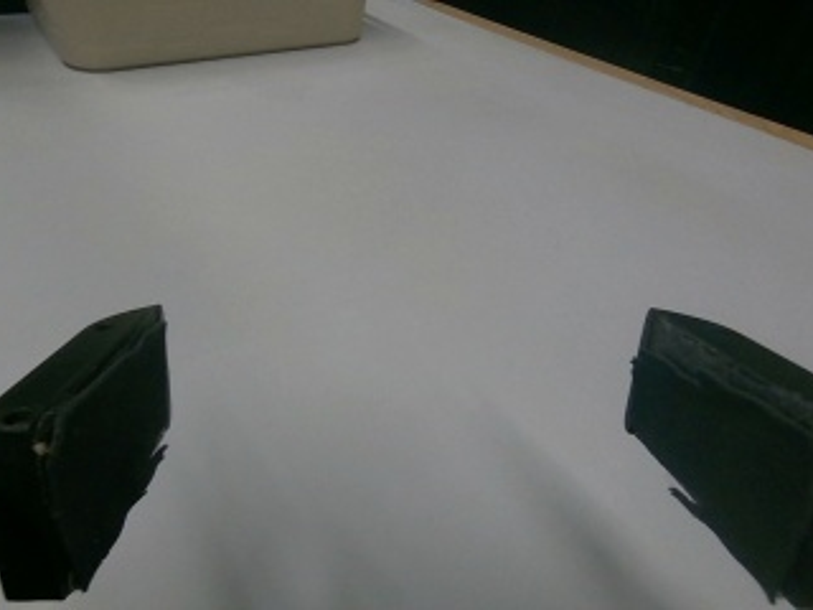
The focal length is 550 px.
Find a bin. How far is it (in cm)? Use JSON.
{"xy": [196, 31], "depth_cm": 39.8}
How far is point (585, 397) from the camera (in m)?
0.19
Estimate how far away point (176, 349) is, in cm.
19.6
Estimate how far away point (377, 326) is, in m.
0.21
